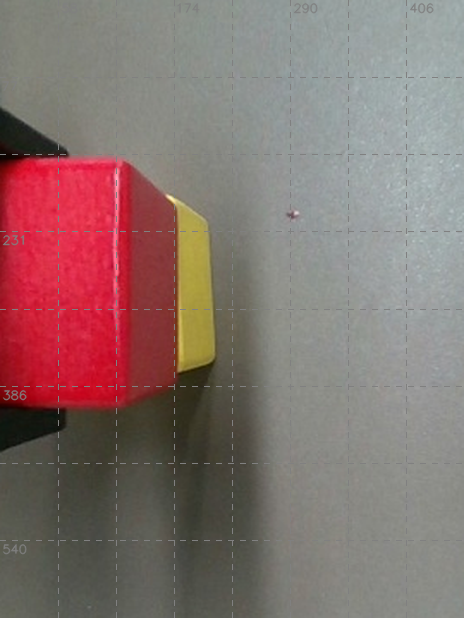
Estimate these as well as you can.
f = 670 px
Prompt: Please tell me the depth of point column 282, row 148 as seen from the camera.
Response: roughly 0.224 m

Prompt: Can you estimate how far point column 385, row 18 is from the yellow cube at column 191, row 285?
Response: roughly 0.111 m

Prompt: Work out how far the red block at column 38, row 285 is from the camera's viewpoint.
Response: roughly 0.138 m

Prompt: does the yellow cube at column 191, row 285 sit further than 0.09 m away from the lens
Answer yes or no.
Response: yes

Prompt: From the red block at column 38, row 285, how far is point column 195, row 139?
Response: roughly 0.109 m

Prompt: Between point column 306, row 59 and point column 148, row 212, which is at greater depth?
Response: point column 306, row 59

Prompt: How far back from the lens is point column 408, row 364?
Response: roughly 0.215 m

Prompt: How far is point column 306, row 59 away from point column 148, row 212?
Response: roughly 0.104 m

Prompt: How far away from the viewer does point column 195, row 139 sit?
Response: roughly 0.229 m

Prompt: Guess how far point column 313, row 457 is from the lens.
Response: roughly 0.220 m

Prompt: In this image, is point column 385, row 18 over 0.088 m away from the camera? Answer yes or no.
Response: yes

